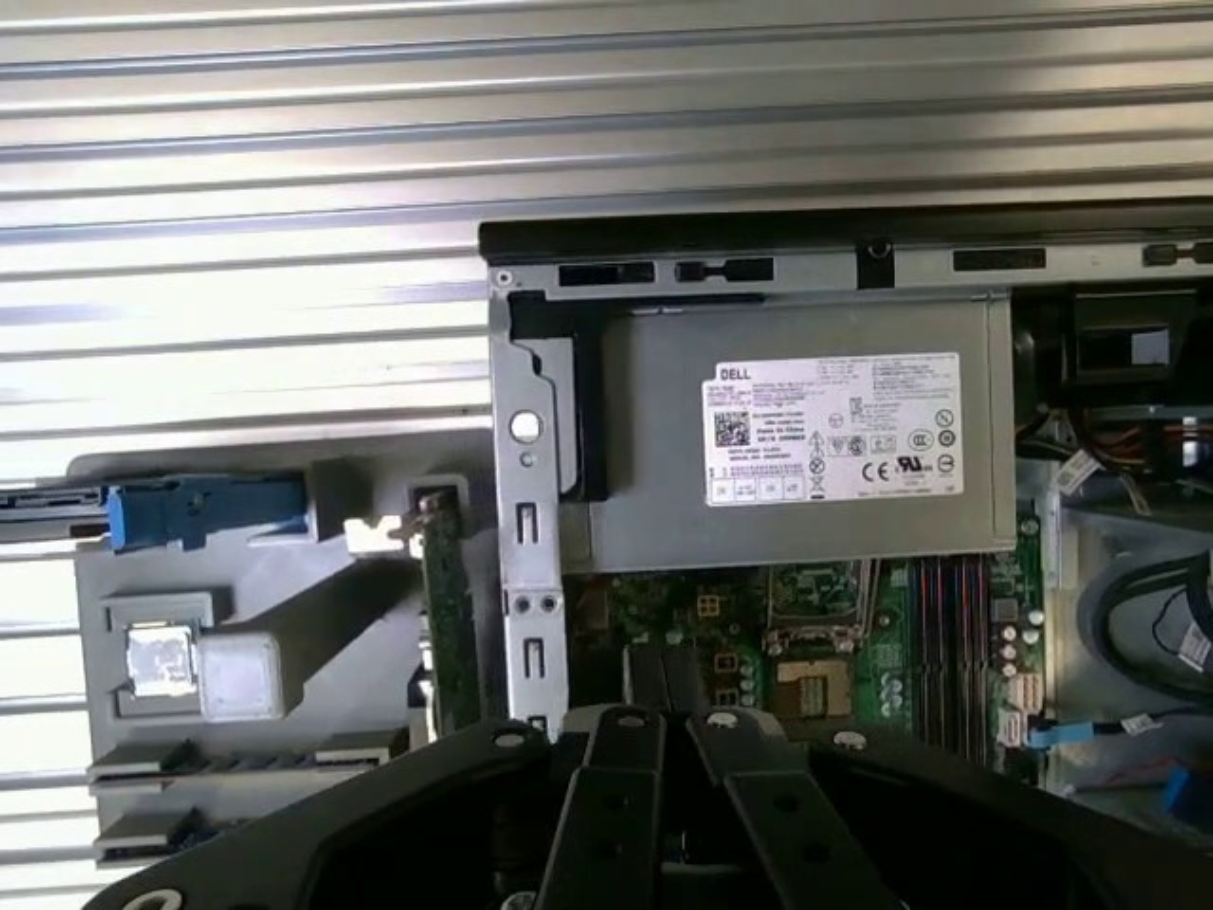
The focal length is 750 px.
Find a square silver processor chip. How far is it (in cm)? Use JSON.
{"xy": [162, 668], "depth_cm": 36.3}
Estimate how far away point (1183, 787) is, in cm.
35.0
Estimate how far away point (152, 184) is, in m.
0.372
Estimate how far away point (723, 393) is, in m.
0.222
